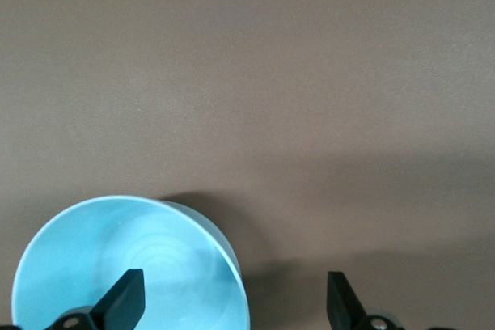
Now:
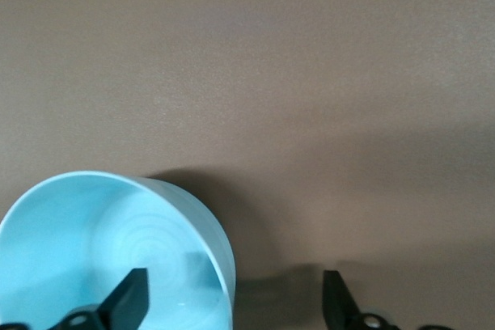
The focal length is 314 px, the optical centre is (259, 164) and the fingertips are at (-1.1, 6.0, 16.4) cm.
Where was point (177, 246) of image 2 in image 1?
[186, 261]
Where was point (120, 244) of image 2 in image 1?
[130, 261]
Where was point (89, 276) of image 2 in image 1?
[97, 290]
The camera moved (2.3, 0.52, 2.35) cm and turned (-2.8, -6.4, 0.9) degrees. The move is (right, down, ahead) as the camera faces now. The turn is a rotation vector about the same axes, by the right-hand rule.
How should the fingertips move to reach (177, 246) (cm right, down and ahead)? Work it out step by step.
Match in image 1: (186, 261)
Lens distortion: small
With the camera's turn undone = (186, 261) rotated by (2.8, 6.4, -0.9) degrees = (224, 244)
Shift in x = 224 - 177 = 47 px
Pixels from centre = 224 - 259 = -35 px
Depth = (focal length * move right - pixels from centre * move ahead) / shift = (314 * 2.3 - (-35) * 2.35) / 47 = (722.2 - (-82.25)) / 47 = 804.45 / 47 = 17.1 cm
Right of the camera = (x - centre x) * depth / focal length = (177 - 259) * 17.1 / 314 = -4.5 cm
Down from the camera = (y - centre y) * depth / focal length = (246 - 164) * 17.1 / 314 = 4.5 cm
Offset = (right, down, depth) - fingertips = (-4.5, 4.5, 17.1) - (-1.1, 6.0, 16.4) = (-3.4, -1.5, 0.7) cm
Between the fingers? maybe
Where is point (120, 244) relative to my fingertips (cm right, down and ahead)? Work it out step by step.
Match in image 1: (130, 261)
Lens distortion: small
With the camera's turn undone = (130, 261) rotated by (2.8, 6.4, -0.9) degrees = (172, 243)
Shift in x = 172 - 120 = 52 px
Pixels from centre = 172 - 259 = -87 px
Depth = (focal length * move right - pixels from centre * move ahead) / shift = (314 * 2.3 - (-87) * 2.35) / 52 = (722.2 - (-204.45)) / 52 = 926.65 / 52 = 17.8 cm
Right of the camera = (x - centre x) * depth / focal length = (120 - 259) * 17.8 / 314 = -7.9 cm
Down from the camera = (y - centre y) * depth / focal length = (244 - 164) * 17.8 / 314 = 4.5 cm
Offset = (right, down, depth) - fingertips = (-7.9, 4.5, 17.8) - (-1.1, 6.0, 16.4) = (-6.8, -1.5, 1.4) cm
Between the fingers? no
